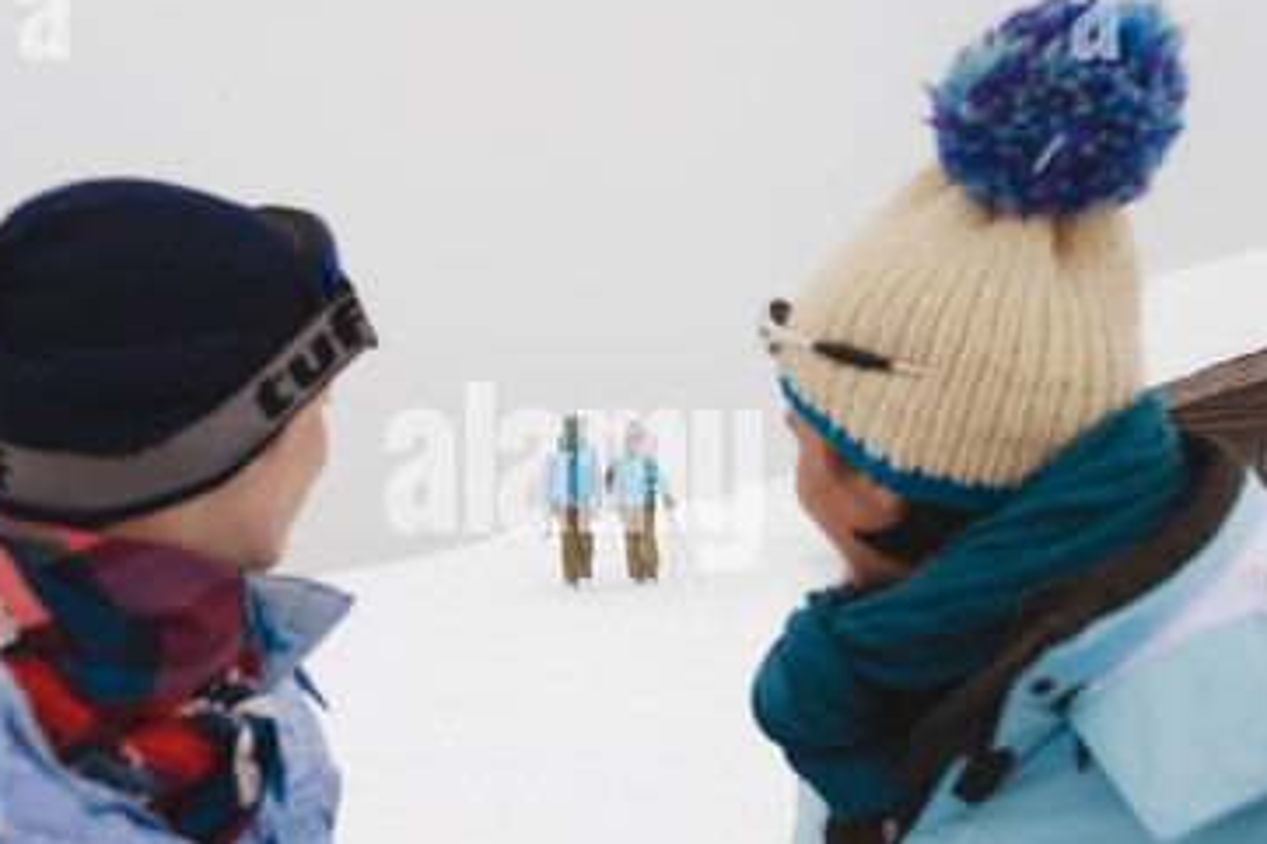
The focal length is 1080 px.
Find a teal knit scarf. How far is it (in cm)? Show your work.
Location: (957, 607)
Edges: (785, 751), (1170, 429)
Size in pixels = √((1170 − 785)² + (751 − 429)²) = 502 px
Physical size ≈ 30.2 cm
Distance = focal length × physical size ÷ size in pixels = 1080 × 30.2 ÷ 502 = 65.0 cm
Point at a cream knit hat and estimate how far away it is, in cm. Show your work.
Location: (999, 267)
Edges: (887, 485), (1128, 5)
Size in pixels = √((1128 − 887)² + (485 − 5)²) = 537 px
Physical size ≈ 32.4 cm
Distance = focal length × physical size ÷ size in pixels = 1080 × 32.4 ÷ 537 = 65.2 cm
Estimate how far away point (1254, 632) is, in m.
0.550
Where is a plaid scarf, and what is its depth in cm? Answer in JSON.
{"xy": [113, 656], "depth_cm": 59.2}
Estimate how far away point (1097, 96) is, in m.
0.647
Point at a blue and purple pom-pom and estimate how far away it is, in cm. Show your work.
Location: (1062, 110)
Edges: (939, 159), (1177, 61)
Size in pixels = √((1177 − 939)² + (159 − 61)²) = 257 px
Physical size ≈ 15.4 cm
Distance = focal length × physical size ÷ size in pixels = 1080 × 15.4 ÷ 257 = 64.7 cm
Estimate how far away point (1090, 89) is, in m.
0.647
